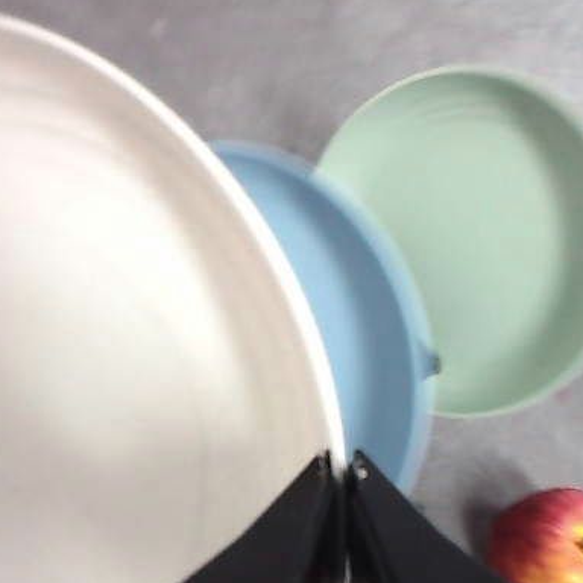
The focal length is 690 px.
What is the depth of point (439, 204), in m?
0.412
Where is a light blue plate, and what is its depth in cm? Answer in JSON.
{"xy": [351, 272], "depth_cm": 28.6}
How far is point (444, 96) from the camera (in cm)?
39.0
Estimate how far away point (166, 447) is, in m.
0.165
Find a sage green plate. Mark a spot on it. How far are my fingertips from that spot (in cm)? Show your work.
Where the fingertips would meet: pixel (340, 474), depth ≈ 13.3 cm
Sage green plate: pixel (492, 190), depth ≈ 39.7 cm
Ahead = object depth - fingertip depth = 39.7 - 13.3 = 26.4 cm
Right of the fingertips ≈ 8.7 cm
Down from the fingertips ≈ -11.0 cm
Distance = √(ahead² + right² + down²) = √(26.4² + 8.7² + (-11.0)²) = 29.9 cm
